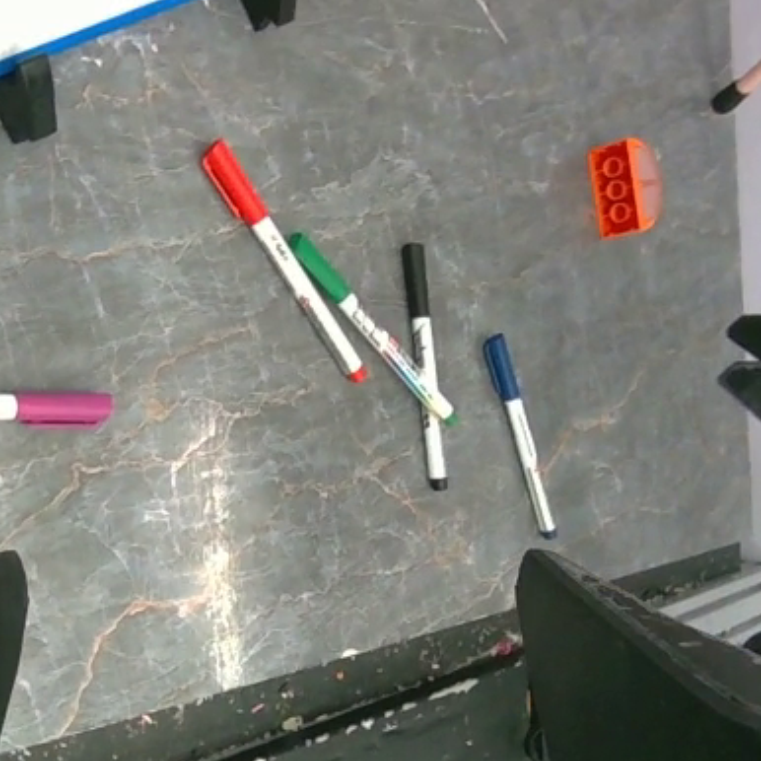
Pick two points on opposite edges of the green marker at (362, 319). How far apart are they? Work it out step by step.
Real size ≈ 13.8 cm
Opposite edges: (290, 235), (453, 423)
Size in the image = √((453 - 290)² + (423 - 235)²) = 249 px
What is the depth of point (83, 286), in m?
0.36
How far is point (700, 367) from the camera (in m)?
0.72
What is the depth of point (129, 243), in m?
0.38
